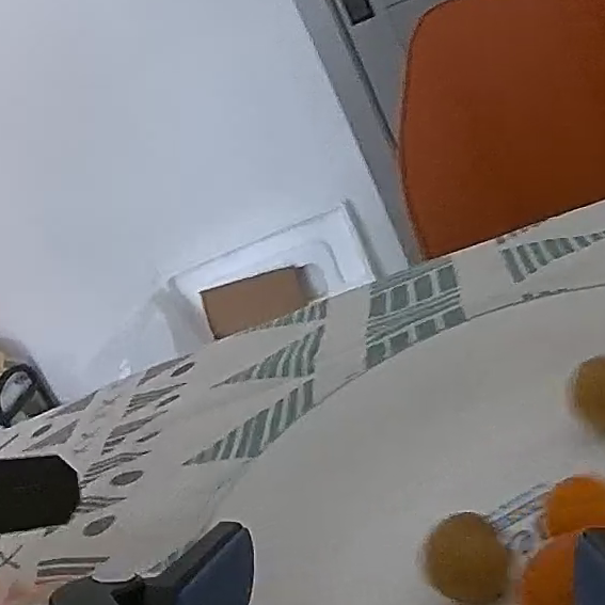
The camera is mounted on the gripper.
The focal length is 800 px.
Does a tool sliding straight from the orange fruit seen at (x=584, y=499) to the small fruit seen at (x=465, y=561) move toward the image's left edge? Yes
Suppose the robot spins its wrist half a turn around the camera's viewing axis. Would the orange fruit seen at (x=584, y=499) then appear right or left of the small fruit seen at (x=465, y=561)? Left
